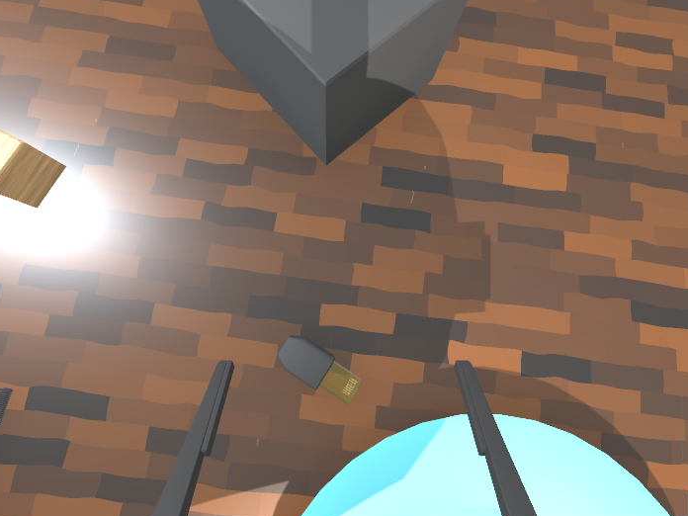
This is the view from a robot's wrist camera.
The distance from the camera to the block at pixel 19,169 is 14 cm.
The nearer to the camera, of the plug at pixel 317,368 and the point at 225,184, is the plug at pixel 317,368.
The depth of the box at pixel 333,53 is 11 cm.
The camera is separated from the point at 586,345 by 16 cm.
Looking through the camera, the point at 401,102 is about 18 cm away.
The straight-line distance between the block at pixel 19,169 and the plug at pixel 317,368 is 15 cm.
